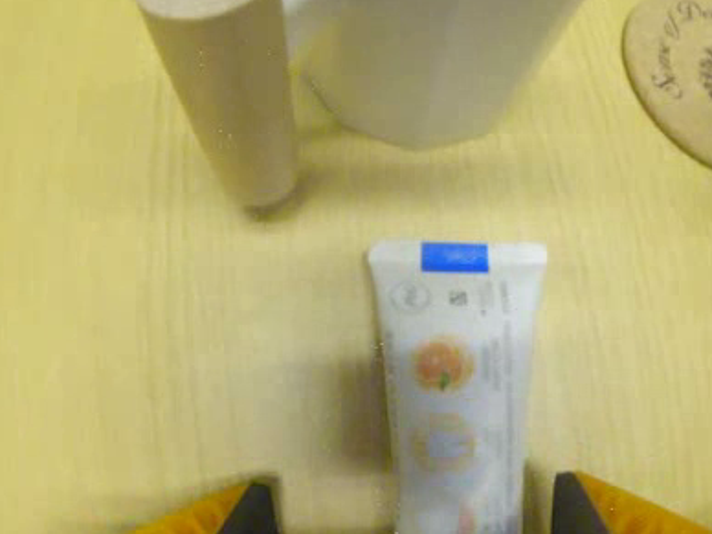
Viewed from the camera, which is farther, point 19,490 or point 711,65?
point 711,65

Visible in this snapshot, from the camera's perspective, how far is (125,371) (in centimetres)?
16.1

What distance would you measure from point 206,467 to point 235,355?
3.8cm

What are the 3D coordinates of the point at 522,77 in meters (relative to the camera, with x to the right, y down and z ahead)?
(0.046, -0.060, 0.151)

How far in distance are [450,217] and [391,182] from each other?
0.87 inches

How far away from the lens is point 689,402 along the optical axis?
0.531 feet

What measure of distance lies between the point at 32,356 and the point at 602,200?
193 millimetres

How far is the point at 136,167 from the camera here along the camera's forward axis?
0.582ft

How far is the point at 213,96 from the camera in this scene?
0.097 meters

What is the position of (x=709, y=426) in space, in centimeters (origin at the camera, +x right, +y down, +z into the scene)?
(11.5, 6.2, 16.0)

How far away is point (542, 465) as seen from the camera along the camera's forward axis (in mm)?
157

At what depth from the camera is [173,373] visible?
161 mm

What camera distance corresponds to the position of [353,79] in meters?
0.151

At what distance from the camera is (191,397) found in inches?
6.29

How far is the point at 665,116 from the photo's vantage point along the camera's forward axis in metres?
0.185

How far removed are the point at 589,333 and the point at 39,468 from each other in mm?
178

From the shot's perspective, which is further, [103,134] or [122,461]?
[103,134]

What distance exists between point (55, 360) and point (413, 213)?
0.123 m

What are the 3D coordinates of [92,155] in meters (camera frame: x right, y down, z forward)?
(-0.089, -0.041, 0.178)
